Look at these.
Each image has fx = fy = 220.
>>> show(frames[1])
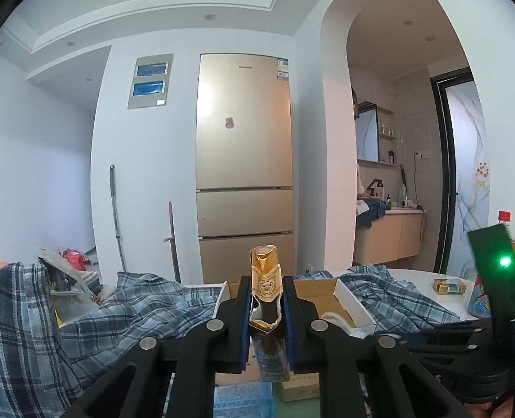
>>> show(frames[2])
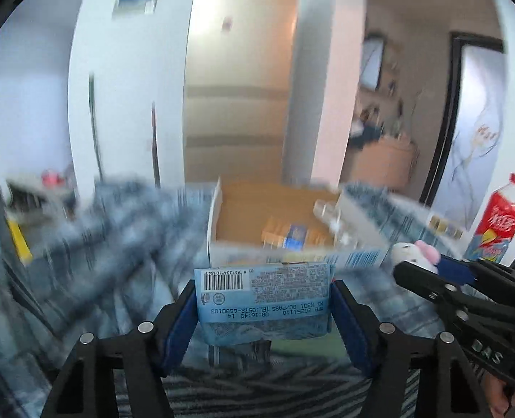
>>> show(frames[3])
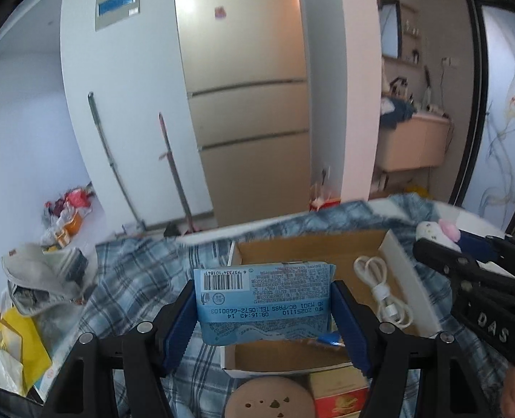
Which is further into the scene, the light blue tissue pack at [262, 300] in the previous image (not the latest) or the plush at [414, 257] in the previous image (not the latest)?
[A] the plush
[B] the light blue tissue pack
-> [A] the plush
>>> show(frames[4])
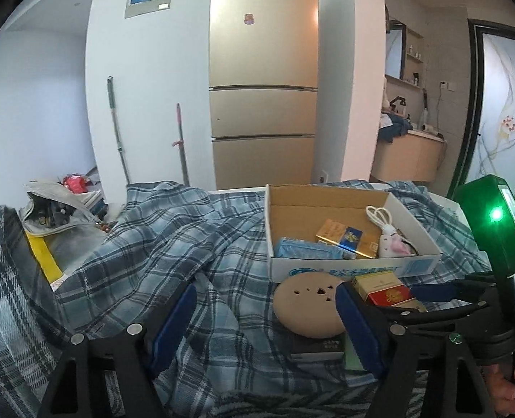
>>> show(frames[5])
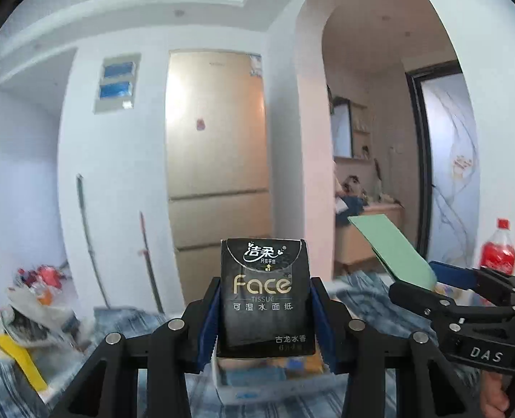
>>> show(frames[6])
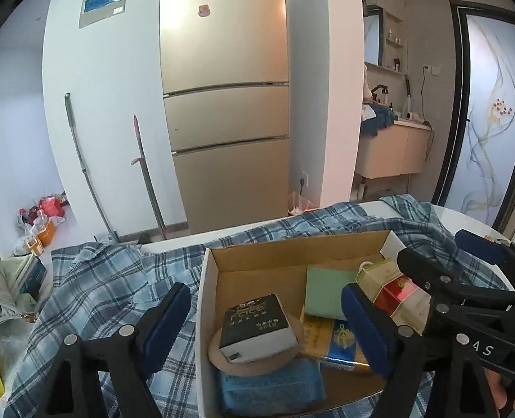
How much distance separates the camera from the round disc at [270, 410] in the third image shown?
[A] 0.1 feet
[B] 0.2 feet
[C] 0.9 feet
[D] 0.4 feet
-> [D] 0.4 feet
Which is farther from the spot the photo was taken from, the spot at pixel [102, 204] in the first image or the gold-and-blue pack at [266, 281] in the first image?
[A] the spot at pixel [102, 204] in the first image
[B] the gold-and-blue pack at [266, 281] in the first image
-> [A] the spot at pixel [102, 204] in the first image
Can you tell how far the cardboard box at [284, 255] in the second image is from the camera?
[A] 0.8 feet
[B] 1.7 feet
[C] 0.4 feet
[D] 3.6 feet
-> [A] 0.8 feet
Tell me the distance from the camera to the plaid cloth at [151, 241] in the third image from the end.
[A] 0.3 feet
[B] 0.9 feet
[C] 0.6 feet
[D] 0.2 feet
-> [B] 0.9 feet
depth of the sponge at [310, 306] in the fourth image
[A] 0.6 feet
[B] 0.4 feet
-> [A] 0.6 feet
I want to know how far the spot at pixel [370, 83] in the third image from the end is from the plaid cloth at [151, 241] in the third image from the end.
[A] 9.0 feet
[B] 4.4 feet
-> [B] 4.4 feet
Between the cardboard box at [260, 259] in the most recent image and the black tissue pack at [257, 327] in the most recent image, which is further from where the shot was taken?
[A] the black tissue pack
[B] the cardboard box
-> [B] the cardboard box
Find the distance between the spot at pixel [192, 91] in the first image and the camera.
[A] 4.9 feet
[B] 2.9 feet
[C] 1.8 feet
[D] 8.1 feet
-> [A] 4.9 feet
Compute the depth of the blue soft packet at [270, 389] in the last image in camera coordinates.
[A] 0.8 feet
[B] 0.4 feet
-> [B] 0.4 feet
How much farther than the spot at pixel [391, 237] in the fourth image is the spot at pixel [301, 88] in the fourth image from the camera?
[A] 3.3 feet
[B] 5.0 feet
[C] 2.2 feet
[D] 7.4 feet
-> [C] 2.2 feet
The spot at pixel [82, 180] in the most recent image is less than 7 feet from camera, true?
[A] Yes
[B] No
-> [A] Yes
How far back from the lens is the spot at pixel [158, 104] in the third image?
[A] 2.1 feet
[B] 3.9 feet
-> [B] 3.9 feet
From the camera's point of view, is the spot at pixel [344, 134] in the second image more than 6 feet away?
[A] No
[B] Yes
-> [A] No
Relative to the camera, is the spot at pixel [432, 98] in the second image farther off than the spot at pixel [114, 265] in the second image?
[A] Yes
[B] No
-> [A] Yes
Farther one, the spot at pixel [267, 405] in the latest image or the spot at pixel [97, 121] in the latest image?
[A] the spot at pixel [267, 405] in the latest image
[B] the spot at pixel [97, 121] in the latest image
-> [B] the spot at pixel [97, 121] in the latest image
